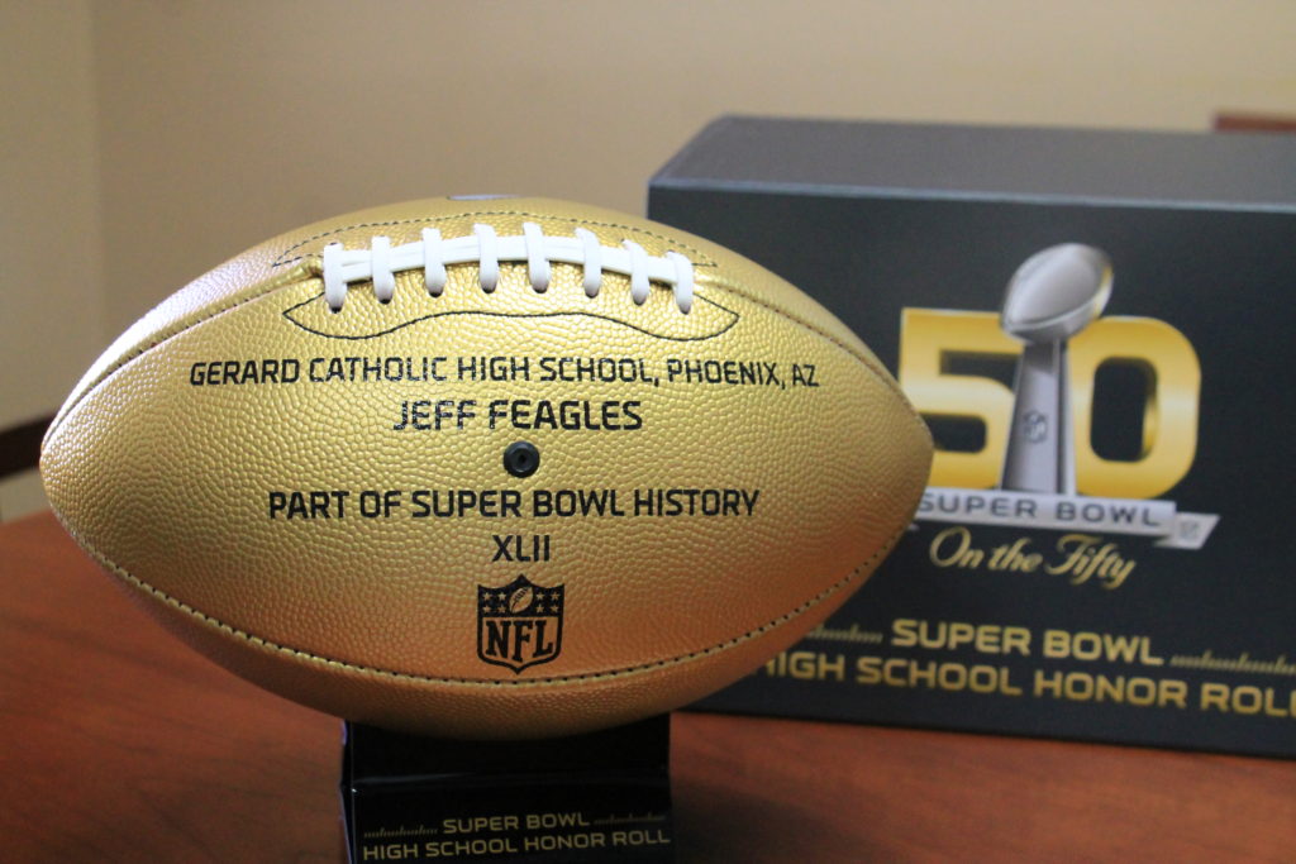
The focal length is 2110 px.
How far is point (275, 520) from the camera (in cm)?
64.5
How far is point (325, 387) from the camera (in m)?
0.650
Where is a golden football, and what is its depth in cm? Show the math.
Location: (489, 464)
Edge pixels: (42, 464), (923, 471)
Size in the image = sqrt((923 - 42)**2 + (471 - 464)**2) = 881 px
Actual size ~ 27.6 cm
Depth = focal length * actual size / size in the image = 2110 * 27.6 / 881 = 66.1 cm
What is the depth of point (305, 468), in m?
0.645
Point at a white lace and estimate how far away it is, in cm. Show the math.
Location: (498, 253)
Edge pixels: (324, 261), (692, 263)
Size in the image = sqrt((692 - 324)**2 + (263 - 261)**2) = 368 px
Actual size ~ 11.6 cm
Depth = focal length * actual size / size in the image = 2110 * 11.6 / 368 = 66.5 cm
